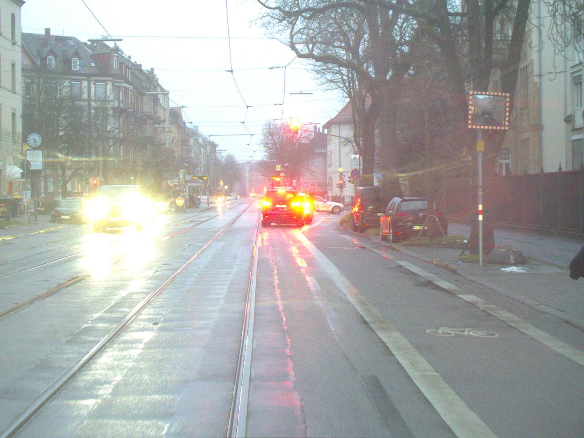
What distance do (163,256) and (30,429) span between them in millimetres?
20644

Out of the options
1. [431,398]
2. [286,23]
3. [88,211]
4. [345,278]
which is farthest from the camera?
[88,211]

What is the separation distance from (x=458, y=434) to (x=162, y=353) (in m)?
4.33

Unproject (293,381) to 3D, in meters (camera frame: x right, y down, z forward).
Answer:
(0.01, 1.31, 10.15)

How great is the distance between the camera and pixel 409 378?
34.3 feet

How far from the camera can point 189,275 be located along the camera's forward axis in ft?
73.8

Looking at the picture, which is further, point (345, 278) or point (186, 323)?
point (345, 278)

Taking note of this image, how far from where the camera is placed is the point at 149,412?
867cm

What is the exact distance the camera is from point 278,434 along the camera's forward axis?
7.95 m

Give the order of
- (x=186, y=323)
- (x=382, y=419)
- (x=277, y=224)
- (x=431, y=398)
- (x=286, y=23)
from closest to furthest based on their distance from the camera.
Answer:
(x=382, y=419) → (x=431, y=398) → (x=186, y=323) → (x=286, y=23) → (x=277, y=224)

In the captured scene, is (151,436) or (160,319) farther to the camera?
(160,319)

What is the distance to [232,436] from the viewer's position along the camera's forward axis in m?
7.86

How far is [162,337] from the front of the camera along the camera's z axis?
12850 mm

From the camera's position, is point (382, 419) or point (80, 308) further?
point (80, 308)

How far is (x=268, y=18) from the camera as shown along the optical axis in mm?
46482

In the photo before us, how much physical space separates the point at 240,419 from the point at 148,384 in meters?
1.65

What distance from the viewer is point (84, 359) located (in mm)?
11451

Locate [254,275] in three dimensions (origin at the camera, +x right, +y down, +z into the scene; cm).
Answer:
(-67, 101, 2250)

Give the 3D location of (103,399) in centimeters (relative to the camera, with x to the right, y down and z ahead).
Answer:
(-139, 133, 924)

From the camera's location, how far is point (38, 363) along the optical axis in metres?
11.1

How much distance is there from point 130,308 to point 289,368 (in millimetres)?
5603

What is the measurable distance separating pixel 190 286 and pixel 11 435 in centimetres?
1198

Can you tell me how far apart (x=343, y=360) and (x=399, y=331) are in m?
2.35
